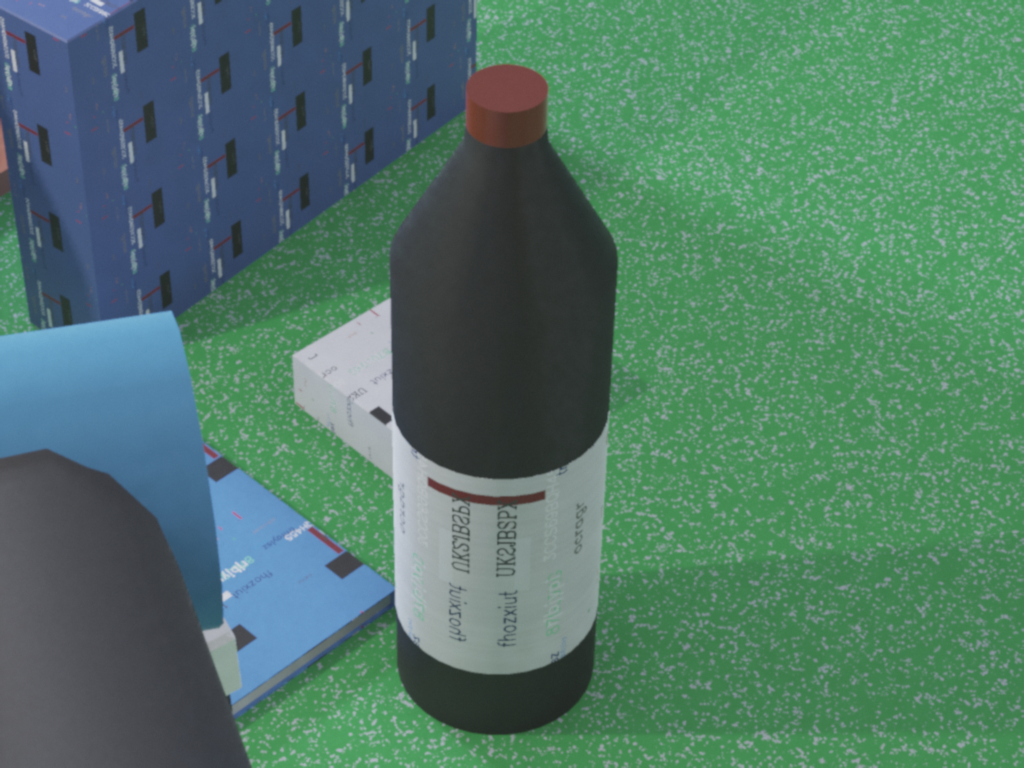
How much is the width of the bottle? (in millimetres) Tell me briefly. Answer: Probably around 86 millimetres.
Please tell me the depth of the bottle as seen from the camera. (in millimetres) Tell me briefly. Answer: Estimated at 966 millimetres.
